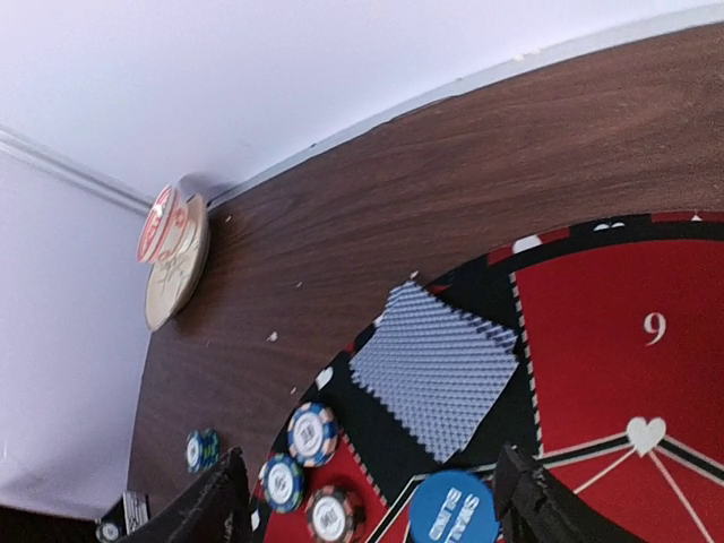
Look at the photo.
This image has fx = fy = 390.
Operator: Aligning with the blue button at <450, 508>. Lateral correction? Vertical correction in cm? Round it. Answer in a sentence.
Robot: You point straight at the blue button at <450, 508> after moving 4 centimeters right and 8 centimeters down.
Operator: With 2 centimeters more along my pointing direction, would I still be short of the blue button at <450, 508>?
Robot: yes
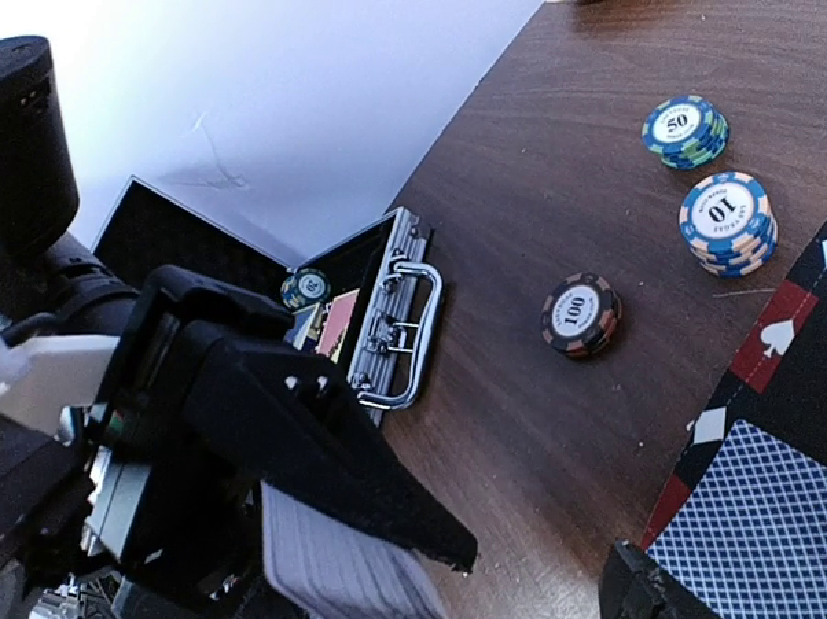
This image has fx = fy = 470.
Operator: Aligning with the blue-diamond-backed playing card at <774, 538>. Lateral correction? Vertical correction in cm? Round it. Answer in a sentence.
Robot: You point straight at the blue-diamond-backed playing card at <774, 538> after moving 10 centimeters right and 2 centimeters down.
